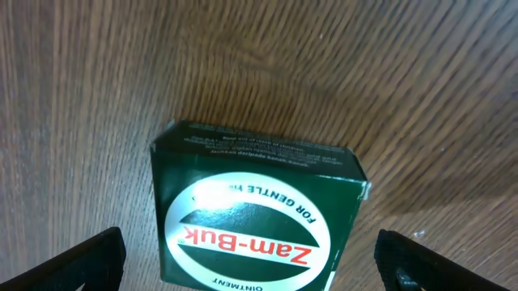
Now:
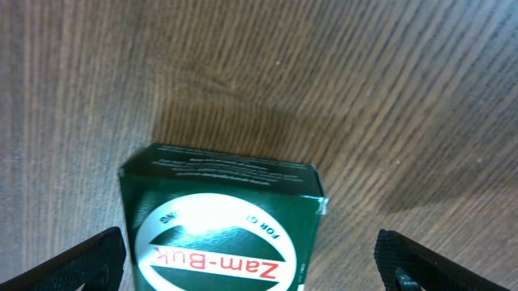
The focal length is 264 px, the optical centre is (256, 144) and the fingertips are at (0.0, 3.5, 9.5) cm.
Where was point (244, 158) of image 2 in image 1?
[278, 138]
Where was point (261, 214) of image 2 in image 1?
[298, 196]
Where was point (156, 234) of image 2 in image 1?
[187, 212]
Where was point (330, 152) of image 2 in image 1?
[369, 135]
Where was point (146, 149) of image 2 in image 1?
[176, 125]
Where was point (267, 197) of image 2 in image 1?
[306, 179]
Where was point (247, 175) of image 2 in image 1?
[284, 155]
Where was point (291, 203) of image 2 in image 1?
[331, 186]
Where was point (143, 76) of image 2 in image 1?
[176, 48]
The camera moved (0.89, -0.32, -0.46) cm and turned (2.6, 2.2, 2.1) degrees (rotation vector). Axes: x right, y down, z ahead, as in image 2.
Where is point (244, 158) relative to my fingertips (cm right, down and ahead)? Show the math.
In image 1: (278, 138)
Lens distortion: small
With the camera's turn undone = (278, 138) rotated by (-2.6, -2.2, -2.1) degrees = (268, 149)
Parallax in x = 268 − 244 = 24 px
Pixels from centre = 268 − 256 = 12 px
Depth = (focal length × move right − pixels from centre × move ahead) / parallax = (264 × 0.89 − 12 × (-0.46)) / 24 = (234.96 − (-5.52)) / 24 = 240.48 / 24 = 10.0 cm
Right of the camera = (x − centre x) × depth / focal length = (244 − 256) × 10.0 / 264 = -0.5 cm
Down from the camera = (y − centre y) × depth / focal length = (158 − 144) × 10.0 / 264 = 0.5 cm
From the fingertips = (right, down, depth) − fingertips = (-0.5, 0.5, 10.0) − (0.0, 3.5, 9.5) = (-0.5, -3.0, 0.5) cm
If I closed now, would that point be between the fingertips? no
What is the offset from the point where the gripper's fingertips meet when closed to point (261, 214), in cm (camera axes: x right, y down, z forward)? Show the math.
In image 1: (298, 196)
Lens distortion: small
With the camera's turn undone = (298, 196) rotated by (-2.6, -2.2, -2.1) degrees = (290, 207)
Parallax in x = 290 − 261 = 29 px
Pixels from centre = 290 − 256 = 34 px
Depth = (focal length × move right − pixels from centre × move ahead) / parallax = (264 × 0.89 − 34 × (-0.46)) / 29 = (234.96 − (-15.64)) / 29 = 250.6 / 29 = 8.6 cm
Right of the camera = (x − centre x) × depth / focal length = (261 − 256) × 8.6 / 264 = 0.2 cm
Down from the camera = (y − centre y) × depth / focal length = (214 − 144) × 8.6 / 264 = 2.3 cm
From the fingertips = (right, down, depth) − fingertips = (0.2, 2.3, 8.6) − (0.0, 3.5, 9.5) = (0.2, -1.2, -0.9) cm
If I closed now, would that point be between the fingertips? maybe
